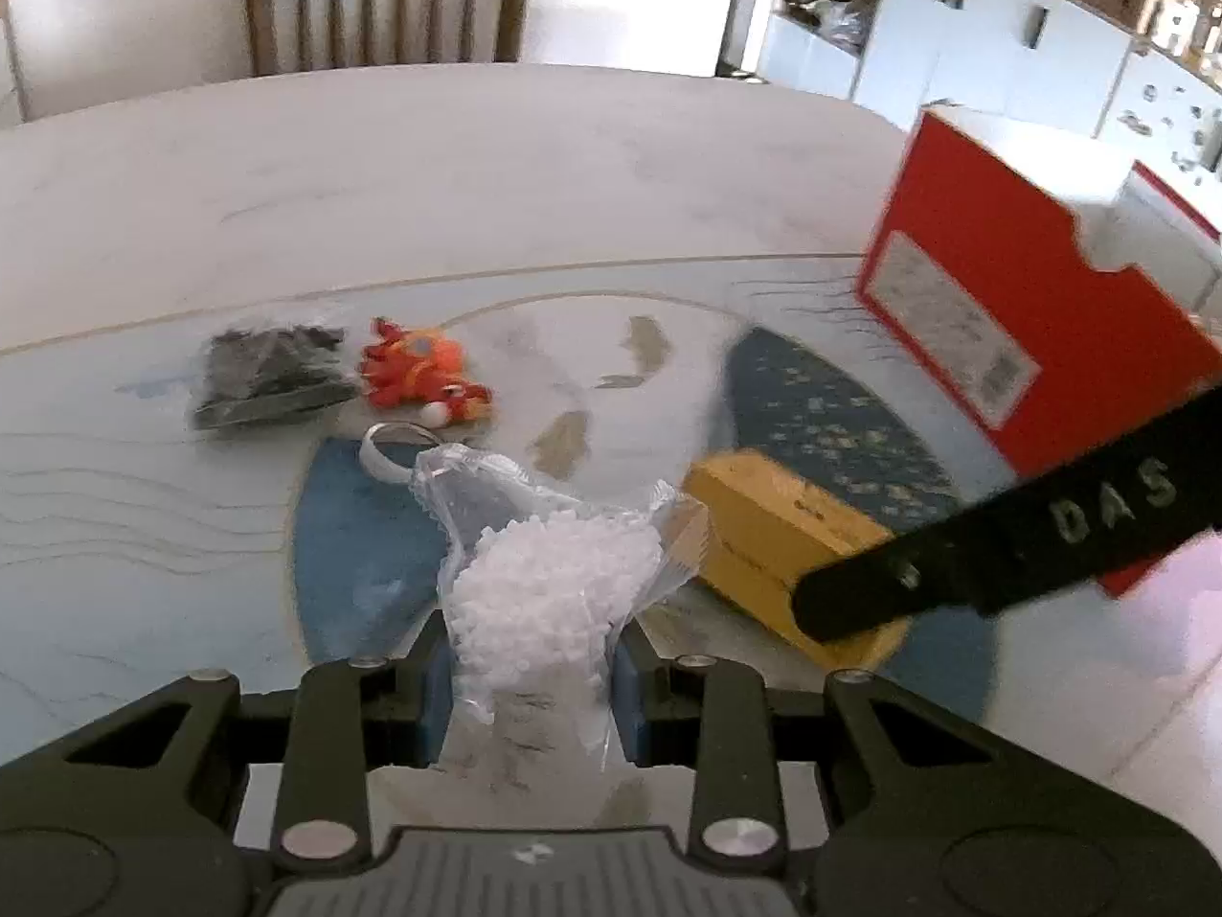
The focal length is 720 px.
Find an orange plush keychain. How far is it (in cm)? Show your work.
Position in the image: (419, 378)
Edges: (361, 357), (482, 385)
Size in pixels = √((482 − 361)² + (385 − 357)²) = 124 px
Physical size ≈ 4.4 cm
Depth = focal length × physical size ÷ size in pixels = 720 × 4.4 ÷ 124 = 25.5 cm
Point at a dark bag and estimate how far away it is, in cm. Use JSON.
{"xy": [265, 378], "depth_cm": 21.9}
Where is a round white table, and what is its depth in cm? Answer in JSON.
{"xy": [441, 163], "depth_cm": 37.4}
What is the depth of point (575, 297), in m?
0.300
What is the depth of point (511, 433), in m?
0.245
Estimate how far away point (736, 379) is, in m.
0.275
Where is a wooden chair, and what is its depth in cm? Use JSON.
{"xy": [383, 5], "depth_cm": 97.5}
